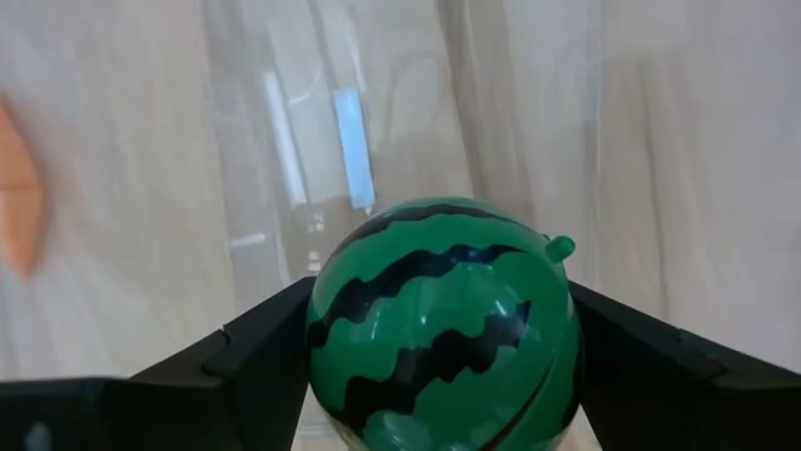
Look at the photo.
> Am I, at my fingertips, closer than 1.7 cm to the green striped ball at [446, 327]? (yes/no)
no
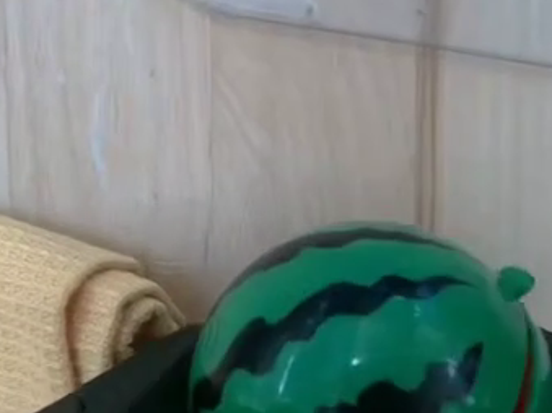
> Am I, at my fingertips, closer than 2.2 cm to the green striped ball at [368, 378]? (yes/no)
no
